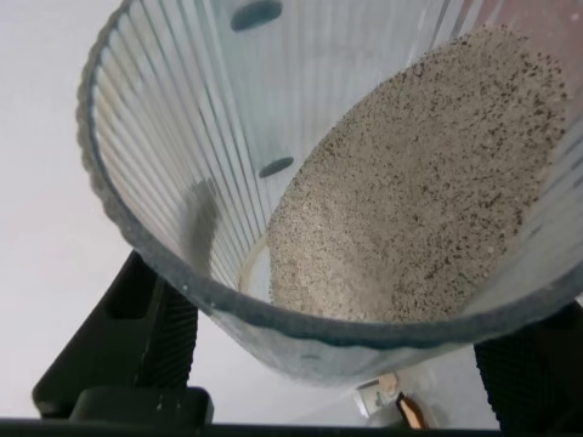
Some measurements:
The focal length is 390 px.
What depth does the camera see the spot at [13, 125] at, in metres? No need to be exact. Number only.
0.33
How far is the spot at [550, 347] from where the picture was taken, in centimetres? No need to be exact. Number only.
7
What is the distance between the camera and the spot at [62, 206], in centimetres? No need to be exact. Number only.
38
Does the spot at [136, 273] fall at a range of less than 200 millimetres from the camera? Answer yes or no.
yes
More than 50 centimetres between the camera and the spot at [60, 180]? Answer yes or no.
no
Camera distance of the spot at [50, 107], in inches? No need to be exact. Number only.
13
